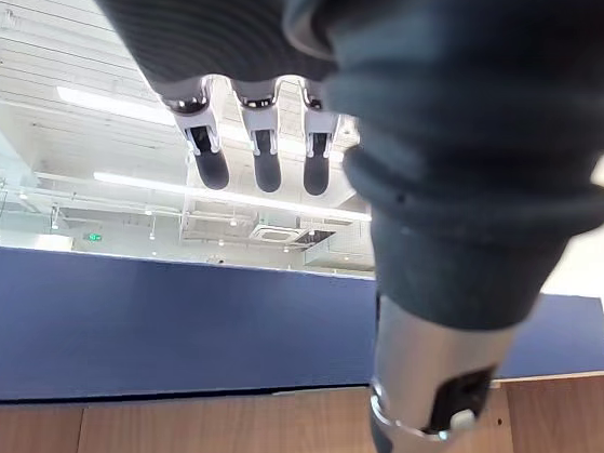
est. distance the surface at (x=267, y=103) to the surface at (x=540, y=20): 99 mm
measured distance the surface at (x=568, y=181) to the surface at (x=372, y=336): 74 mm
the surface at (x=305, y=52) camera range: 65 mm
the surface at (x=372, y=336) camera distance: 108 mm
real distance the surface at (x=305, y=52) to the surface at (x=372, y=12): 19 mm
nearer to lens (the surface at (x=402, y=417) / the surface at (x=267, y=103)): The surface at (x=402, y=417)
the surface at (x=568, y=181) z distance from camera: 50 mm
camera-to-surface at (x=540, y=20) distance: 44 mm
